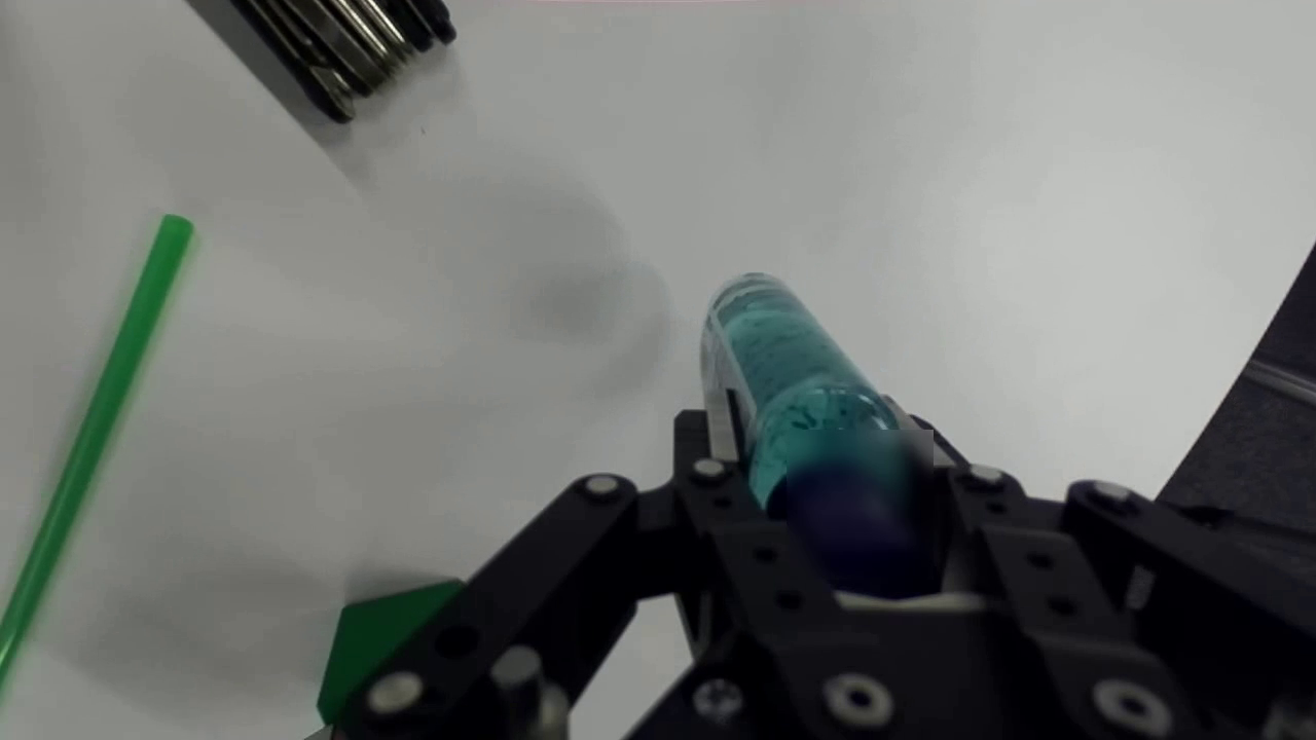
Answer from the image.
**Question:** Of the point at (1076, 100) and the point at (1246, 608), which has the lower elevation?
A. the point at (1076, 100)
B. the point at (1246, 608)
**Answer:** A. the point at (1076, 100)

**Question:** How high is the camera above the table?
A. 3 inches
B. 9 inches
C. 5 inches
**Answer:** B. 9 inches

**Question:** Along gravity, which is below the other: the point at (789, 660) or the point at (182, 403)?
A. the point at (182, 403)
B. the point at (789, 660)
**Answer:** A. the point at (182, 403)

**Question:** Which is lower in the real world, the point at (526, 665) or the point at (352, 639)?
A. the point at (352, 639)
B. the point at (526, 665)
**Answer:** A. the point at (352, 639)

